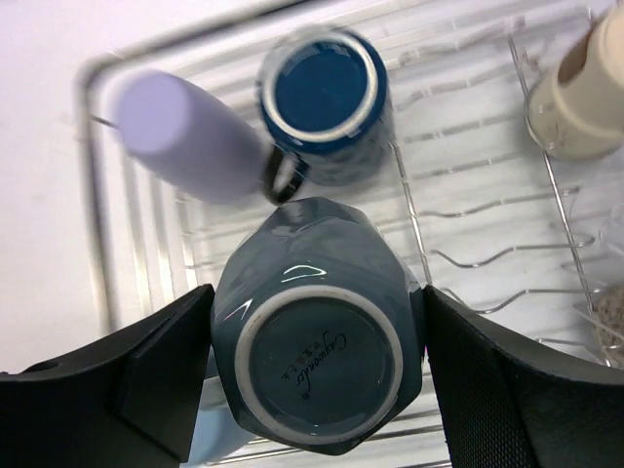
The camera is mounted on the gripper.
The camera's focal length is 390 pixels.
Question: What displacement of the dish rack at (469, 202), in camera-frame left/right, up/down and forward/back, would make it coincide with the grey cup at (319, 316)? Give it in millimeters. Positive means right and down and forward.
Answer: (-126, 52, -216)

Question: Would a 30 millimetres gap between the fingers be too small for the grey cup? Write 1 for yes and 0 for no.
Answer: 1

